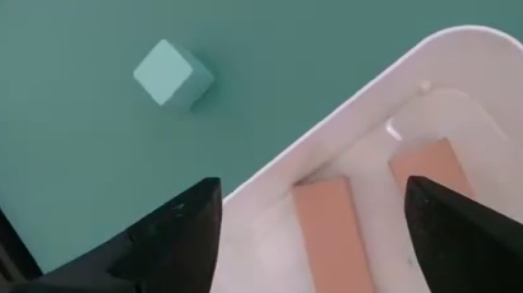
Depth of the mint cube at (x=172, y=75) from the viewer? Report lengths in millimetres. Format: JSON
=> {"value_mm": 238}
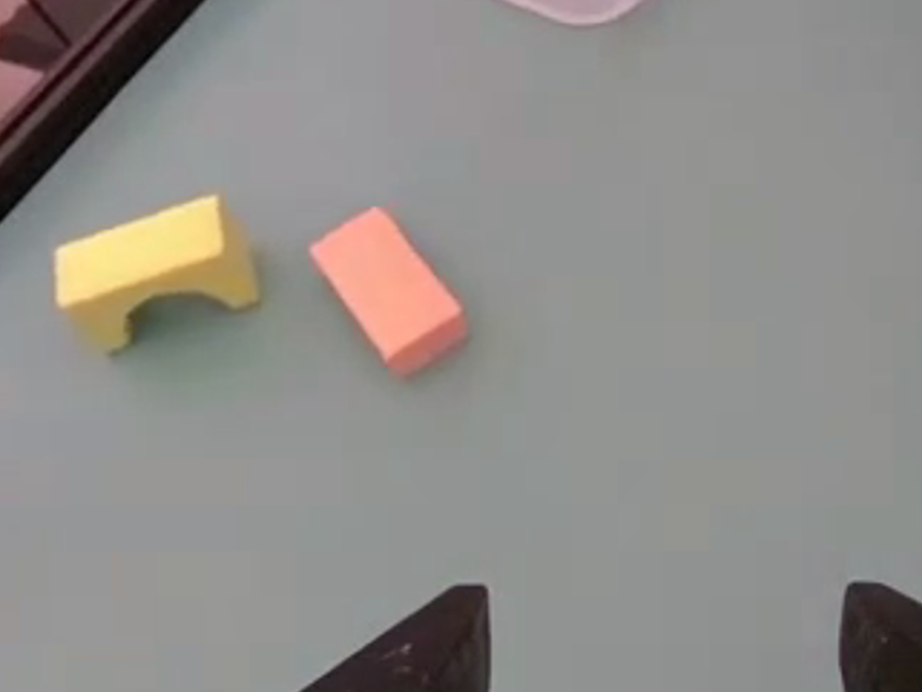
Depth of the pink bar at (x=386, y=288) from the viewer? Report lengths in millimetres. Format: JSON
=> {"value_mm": 311}
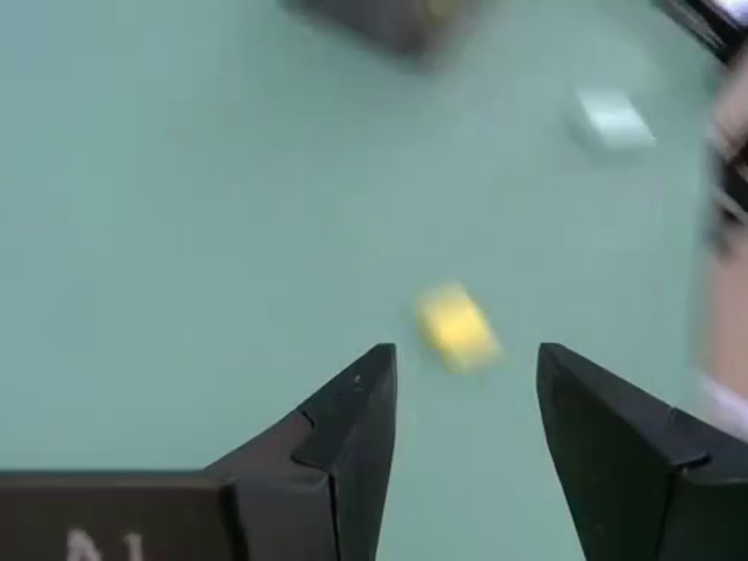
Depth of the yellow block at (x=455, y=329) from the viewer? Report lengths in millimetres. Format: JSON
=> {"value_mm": 270}
